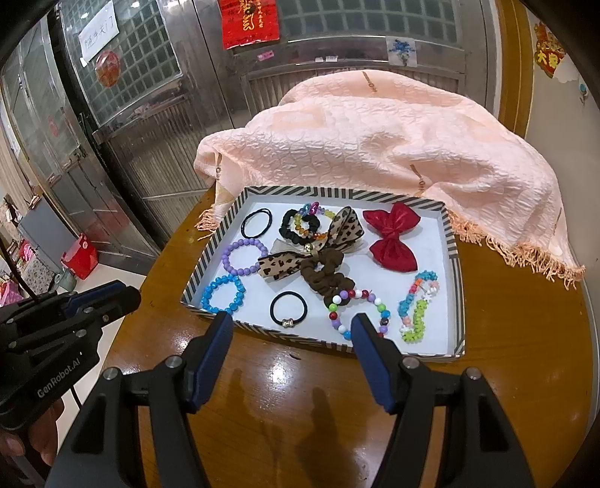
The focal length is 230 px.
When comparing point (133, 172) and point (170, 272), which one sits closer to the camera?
point (170, 272)

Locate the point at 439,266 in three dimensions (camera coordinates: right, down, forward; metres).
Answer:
(0.198, 0.014, 0.260)

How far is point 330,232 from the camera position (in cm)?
27.9

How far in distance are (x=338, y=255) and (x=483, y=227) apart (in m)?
0.264

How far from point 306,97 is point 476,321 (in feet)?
1.893

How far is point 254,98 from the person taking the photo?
566 mm

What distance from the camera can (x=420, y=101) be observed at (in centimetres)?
36.2

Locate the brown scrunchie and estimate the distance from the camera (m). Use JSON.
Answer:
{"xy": [326, 274], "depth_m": 0.263}

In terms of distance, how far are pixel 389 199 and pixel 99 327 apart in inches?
14.31

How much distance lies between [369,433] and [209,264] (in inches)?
11.46

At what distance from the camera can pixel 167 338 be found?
0.274 m

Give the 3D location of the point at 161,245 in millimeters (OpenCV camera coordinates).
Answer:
(-872, -74, 1389)

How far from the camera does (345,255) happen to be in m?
0.301

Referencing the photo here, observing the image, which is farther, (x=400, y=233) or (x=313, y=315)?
(x=400, y=233)

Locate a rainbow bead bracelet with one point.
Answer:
[313,222]

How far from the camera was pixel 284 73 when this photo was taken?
48.1 centimetres

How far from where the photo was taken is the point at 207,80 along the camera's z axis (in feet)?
1.723

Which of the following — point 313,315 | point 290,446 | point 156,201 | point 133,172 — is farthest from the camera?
point 156,201

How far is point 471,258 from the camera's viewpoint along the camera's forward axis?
25.9 centimetres
